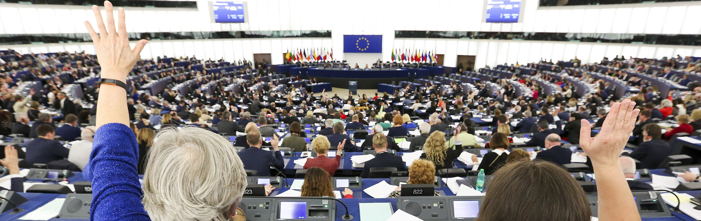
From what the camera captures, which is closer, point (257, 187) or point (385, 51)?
point (257, 187)

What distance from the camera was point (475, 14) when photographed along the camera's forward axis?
28.5 meters

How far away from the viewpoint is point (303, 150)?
20.0ft

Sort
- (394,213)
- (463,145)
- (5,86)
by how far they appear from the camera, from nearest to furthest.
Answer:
(394,213) → (463,145) → (5,86)

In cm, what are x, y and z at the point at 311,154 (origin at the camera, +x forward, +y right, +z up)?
(527, -68, -77)

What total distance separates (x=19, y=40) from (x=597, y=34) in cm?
3838

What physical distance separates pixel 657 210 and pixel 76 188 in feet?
17.6

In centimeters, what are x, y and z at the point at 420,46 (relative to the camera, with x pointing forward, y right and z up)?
(3186, 729, 672)

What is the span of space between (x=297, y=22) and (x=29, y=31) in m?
19.9

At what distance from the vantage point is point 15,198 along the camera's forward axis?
278 centimetres

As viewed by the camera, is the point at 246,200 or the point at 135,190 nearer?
the point at 135,190

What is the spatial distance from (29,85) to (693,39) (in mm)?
31607

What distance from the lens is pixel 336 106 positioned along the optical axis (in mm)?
14695

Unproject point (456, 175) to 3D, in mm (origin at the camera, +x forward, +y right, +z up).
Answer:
(3916, 1367, -840)

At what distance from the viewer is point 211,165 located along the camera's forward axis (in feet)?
2.69

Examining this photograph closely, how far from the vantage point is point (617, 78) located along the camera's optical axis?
15.2m

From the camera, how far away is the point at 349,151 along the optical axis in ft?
19.6

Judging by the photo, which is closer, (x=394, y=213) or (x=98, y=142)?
(x=98, y=142)

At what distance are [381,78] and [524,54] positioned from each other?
13314 mm

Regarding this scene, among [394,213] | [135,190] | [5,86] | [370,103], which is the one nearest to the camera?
[135,190]

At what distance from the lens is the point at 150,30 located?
84.8 ft

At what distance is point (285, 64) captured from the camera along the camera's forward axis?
30.2 m

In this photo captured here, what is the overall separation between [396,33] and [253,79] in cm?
1641
